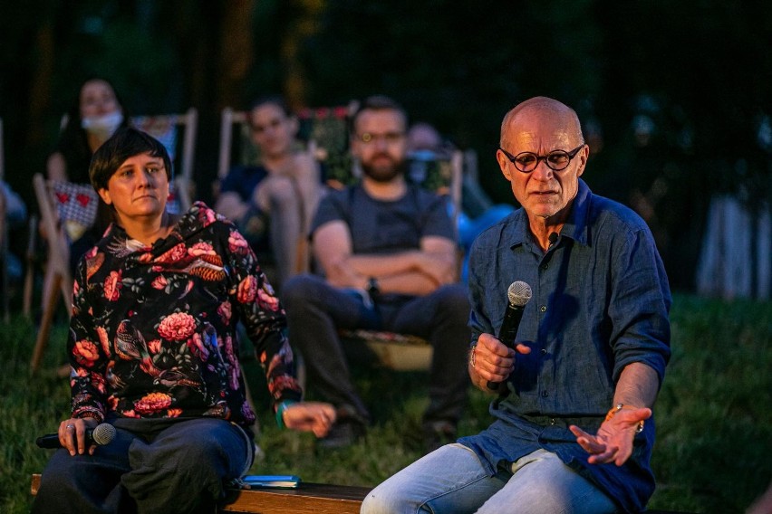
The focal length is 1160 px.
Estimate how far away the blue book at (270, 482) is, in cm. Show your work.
Opposite edges: (240, 481), (300, 481)
Actual size ≈ 19.5 cm
Size in the image = 300 − 240 = 60 px
Depth = focal length × actual size ÷ size in the image = 1160 × 19.5 ÷ 60 = 377.0 cm
